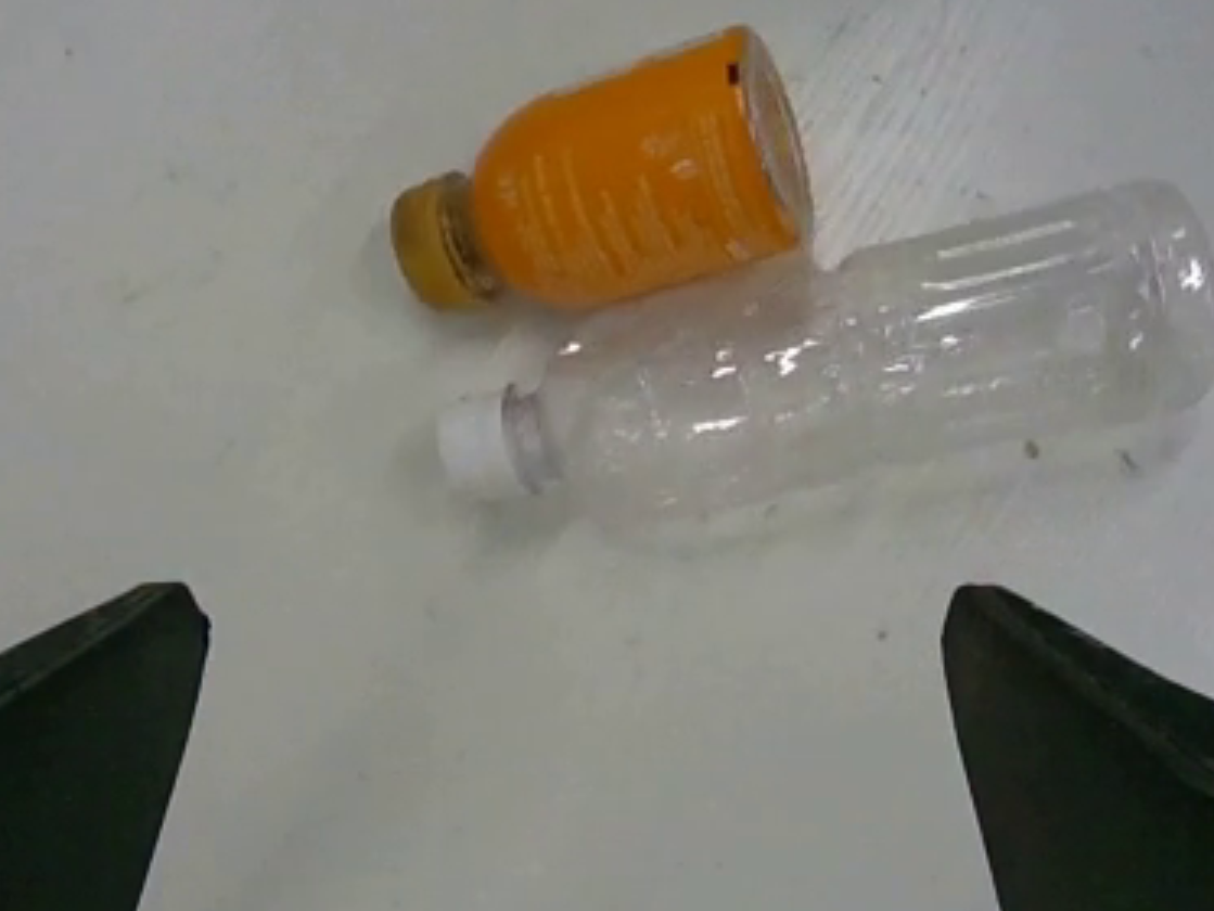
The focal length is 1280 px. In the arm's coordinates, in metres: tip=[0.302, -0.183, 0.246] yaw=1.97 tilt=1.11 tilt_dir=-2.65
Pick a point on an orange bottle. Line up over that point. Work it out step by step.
Orange bottle: pixel (636, 174)
Going straight down, the gripper lands at: (756, 695)
Gap right in the image: about -0.023 m
Gap up in the image: about 0.135 m
Image right, in the arm's axes = (cos(yaw), sin(yaw)) = (cos(1.97), sin(1.97)) = (-0.389, 0.921)
Image up, in the arm's axes = (-sin(yaw), cos(yaw)) = (-0.921, -0.389)
Move = gap right * image right + gap up * image up = -0.023 * (-0.389, 0.921) + 0.135 * (-0.921, -0.389) = (-0.115, -0.074) m
Goal = tip + move = (0.302, -0.183) + (-0.115, -0.074) = (0.187, -0.257) m
Distance to move = sqrt((-0.115)^2 + (-0.074)^2) = 0.137 m
Lined up already (within 0.02 m)? 0.137 >= 0.02, so no
